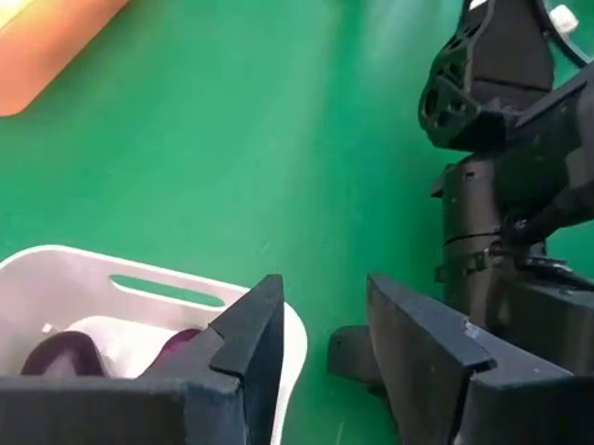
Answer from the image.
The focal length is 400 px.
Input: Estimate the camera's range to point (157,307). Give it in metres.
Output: 0.206m
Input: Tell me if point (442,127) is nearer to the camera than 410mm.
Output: yes
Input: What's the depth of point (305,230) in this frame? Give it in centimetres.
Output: 29.9cm
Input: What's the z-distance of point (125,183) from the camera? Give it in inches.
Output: 11.3in
